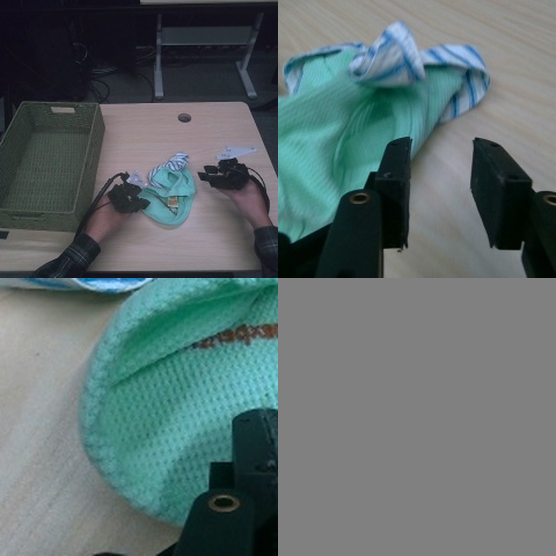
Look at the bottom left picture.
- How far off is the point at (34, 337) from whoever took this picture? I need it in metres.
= 0.129
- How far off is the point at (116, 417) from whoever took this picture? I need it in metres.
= 0.095
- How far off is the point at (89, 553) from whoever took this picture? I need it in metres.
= 0.107
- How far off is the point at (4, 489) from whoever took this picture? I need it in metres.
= 0.115
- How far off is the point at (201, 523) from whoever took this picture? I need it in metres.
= 0.064
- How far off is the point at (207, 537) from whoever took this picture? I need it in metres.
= 0.060
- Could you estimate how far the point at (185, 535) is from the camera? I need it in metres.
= 0.061
